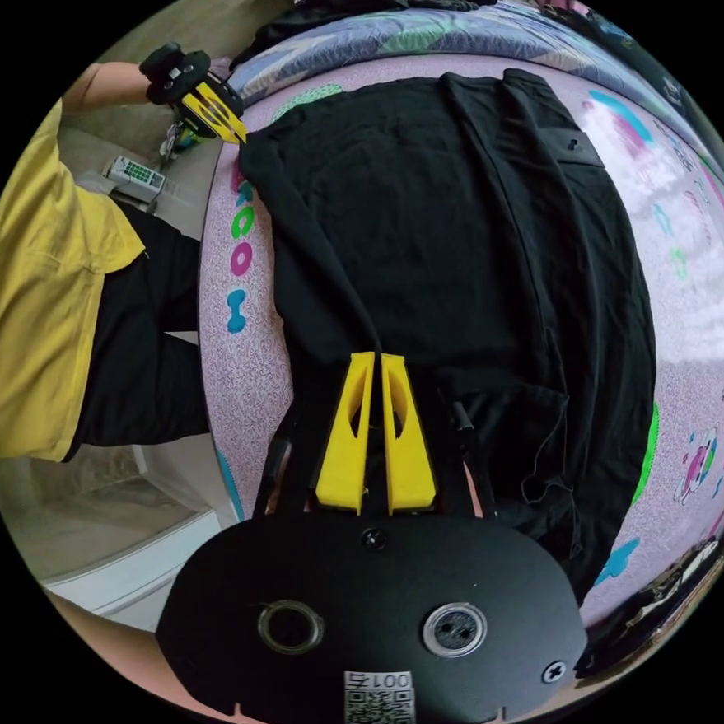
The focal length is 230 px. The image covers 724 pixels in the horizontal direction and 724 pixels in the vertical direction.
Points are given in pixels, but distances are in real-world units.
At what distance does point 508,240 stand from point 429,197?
7.6 centimetres

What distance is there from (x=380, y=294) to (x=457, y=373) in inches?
3.37

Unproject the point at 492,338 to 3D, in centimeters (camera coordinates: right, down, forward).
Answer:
(9.9, -1.7, 15.9)

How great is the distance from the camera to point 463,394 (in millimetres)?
160

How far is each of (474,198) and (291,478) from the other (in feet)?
0.750

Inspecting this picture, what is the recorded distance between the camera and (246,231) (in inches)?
9.29

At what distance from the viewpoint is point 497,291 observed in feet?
0.514

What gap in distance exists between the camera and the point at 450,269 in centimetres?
16.5

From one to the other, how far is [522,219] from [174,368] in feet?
1.512

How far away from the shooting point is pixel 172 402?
0.909 feet

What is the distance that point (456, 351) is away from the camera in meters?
0.165

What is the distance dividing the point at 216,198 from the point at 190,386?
0.291 meters

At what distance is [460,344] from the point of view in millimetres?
165

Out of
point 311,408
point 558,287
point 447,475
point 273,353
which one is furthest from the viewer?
point 273,353

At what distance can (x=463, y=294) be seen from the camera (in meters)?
0.164

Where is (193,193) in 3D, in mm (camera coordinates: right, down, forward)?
(-1242, -1210, 1151)

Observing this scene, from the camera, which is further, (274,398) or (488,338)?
(274,398)

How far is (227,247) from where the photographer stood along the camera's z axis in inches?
9.65

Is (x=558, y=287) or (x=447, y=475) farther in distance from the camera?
(x=558, y=287)

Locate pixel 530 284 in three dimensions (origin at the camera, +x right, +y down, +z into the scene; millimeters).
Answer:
(128, -59, 144)

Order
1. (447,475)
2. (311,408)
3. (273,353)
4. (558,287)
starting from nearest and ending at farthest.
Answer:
(447,475) → (311,408) → (558,287) → (273,353)

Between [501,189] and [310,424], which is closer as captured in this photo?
[310,424]

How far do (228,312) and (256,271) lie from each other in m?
0.059
